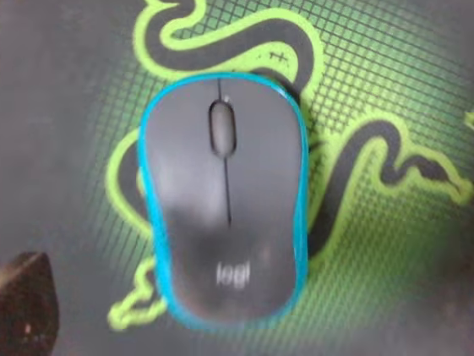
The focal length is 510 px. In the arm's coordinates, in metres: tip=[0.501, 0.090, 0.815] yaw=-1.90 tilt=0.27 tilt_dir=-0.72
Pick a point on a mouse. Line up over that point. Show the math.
Mouse: pixel (225, 199)
Spot straight below the gripper: (245, 231)
Gap right in the image ≈ -0.006 m
Gap up in the image ≈ 0.011 m
Image right, in the arm's axes = (cos(yaw), sin(yaw)) = (cos(-1.90), sin(-1.90)) = (-0.323, -0.946)
Image up, in the arm's axes = (-sin(yaw), cos(yaw)) = (0.946, -0.323)
Move = gap right × image right + gap up × image up = -0.006 × (-0.323, -0.946) + 0.011 × (0.946, -0.323) = (0.012, 0.002) m
New position = tip + move = (0.501, 0.090) + (0.012, 0.002) = (0.513, 0.092) m
Distance to move = √(0.012² + 0.002²) = 0.012 m
Already lined up (within 0.02 m)? 0.012 < 0.02, so yes
